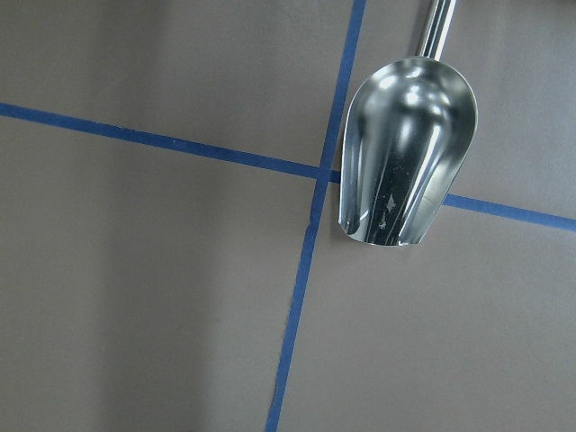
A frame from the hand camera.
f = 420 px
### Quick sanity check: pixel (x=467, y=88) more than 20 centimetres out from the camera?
yes

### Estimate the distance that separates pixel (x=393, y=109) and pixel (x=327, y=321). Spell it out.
eighteen centimetres

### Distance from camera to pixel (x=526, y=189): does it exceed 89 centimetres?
no

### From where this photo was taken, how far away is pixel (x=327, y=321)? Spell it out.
thirty-five centimetres

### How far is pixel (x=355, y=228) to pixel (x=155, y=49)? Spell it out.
twenty-two centimetres

